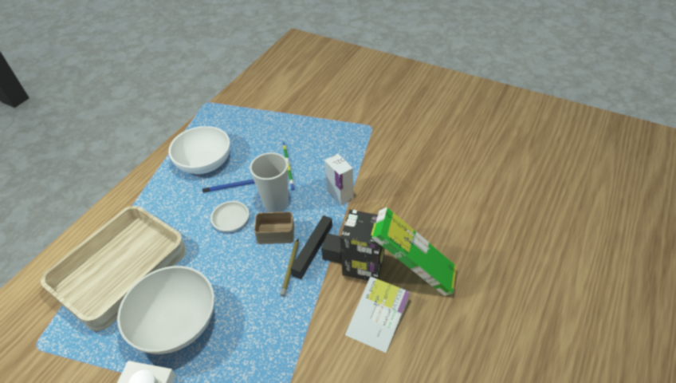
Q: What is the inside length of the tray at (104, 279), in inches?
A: approx. 7.5 inches
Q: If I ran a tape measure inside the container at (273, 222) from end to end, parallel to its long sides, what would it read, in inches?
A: approx. 2.5 inches
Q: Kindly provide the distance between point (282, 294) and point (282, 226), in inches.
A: approx. 5.8 inches
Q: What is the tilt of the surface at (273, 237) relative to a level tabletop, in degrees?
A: approx. 90 deg
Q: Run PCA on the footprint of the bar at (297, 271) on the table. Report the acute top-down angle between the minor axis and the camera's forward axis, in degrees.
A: approx. 65 deg
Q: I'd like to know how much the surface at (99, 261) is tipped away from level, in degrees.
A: approx. 0 deg
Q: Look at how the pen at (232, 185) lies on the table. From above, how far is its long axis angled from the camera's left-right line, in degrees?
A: approx. 13 deg
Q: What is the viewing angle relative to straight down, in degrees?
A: approx. 42 deg
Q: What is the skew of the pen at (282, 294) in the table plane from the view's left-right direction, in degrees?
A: approx. 81 deg
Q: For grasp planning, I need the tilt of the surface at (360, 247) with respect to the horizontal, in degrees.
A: approx. 90 deg
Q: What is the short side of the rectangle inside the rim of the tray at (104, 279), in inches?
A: approx. 5.3 inches
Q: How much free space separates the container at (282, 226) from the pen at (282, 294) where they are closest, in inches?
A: approx. 0.2 inches
